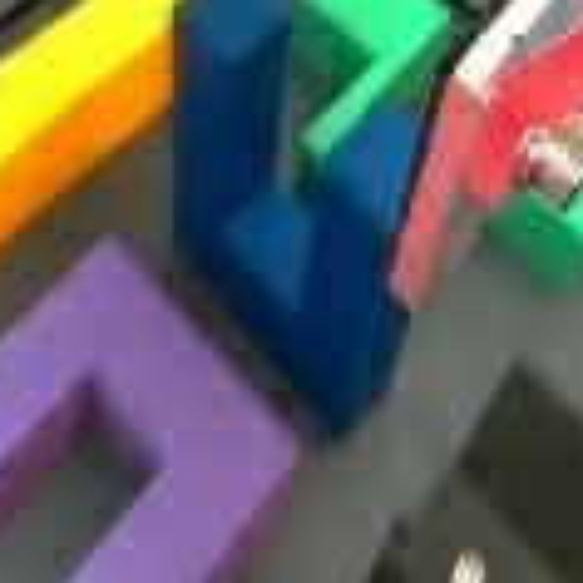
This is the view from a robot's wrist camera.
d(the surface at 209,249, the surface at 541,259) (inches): 5.7
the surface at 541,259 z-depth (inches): 13.8
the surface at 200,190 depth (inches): 11.8
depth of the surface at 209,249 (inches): 12.4
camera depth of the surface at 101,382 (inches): 10.8
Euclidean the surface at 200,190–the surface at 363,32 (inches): 4.5
